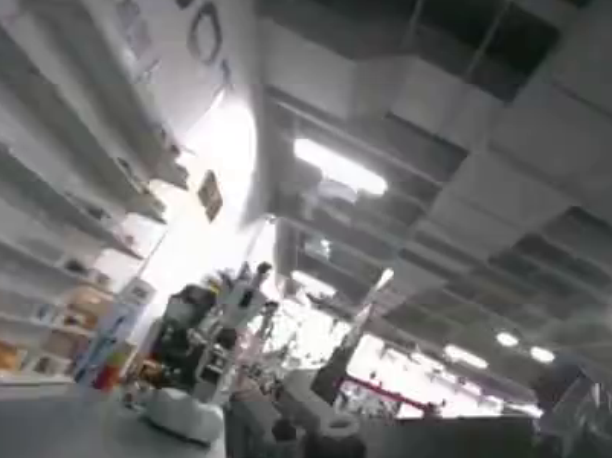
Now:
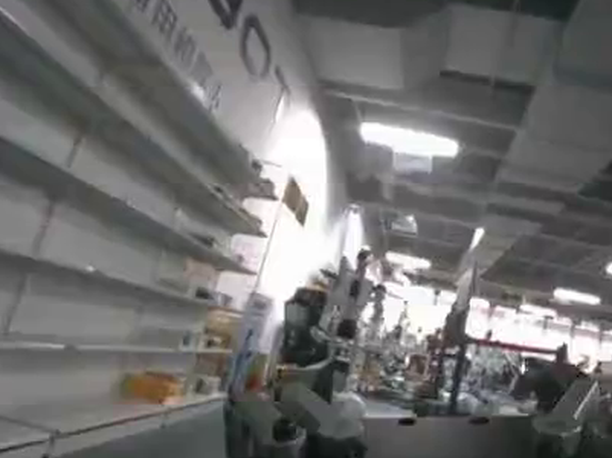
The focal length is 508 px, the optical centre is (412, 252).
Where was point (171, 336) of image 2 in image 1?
[24, 304]
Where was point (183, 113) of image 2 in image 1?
[106, 77]
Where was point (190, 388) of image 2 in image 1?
[29, 365]
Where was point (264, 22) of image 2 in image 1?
[222, 13]
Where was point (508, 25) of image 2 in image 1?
[457, 90]
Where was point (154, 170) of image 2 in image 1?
[56, 125]
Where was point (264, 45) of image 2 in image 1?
[216, 34]
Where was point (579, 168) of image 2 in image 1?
[491, 238]
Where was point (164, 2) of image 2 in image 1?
out of view
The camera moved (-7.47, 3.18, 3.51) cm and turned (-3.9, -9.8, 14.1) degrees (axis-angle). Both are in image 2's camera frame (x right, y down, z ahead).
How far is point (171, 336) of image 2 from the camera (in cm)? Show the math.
In image 1: (24, 304)
Lens distortion: small
Without the rotation = (24, 304) rotated by (3.9, 9.8, -14.1) degrees = (166, 339)
Disparity in x = 166 - 171 = -5 px, too small to triangulate
Depth: about 363.2 cm
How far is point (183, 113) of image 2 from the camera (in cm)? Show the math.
In image 1: (106, 77)
Lens distortion: small
Without the rotation = (106, 77) rotated by (3.9, 9.8, -14.1) degrees = (175, 120)
Disparity in x = 175 - 183 = -8 px, too small to triangulate
Depth: about 274.3 cm
